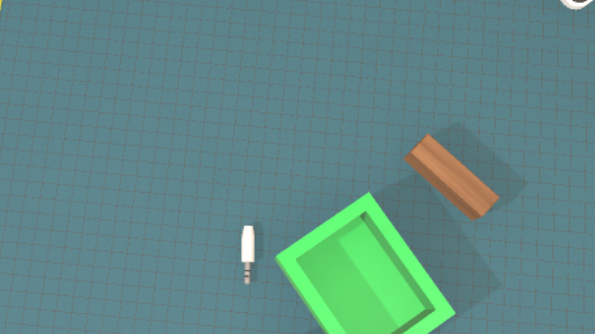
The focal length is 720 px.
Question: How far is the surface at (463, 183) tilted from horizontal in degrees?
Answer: 0

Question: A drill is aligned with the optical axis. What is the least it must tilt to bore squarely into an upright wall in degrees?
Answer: 79

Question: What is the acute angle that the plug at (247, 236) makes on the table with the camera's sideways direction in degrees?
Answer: 89

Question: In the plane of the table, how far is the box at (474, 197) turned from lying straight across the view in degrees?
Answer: 43

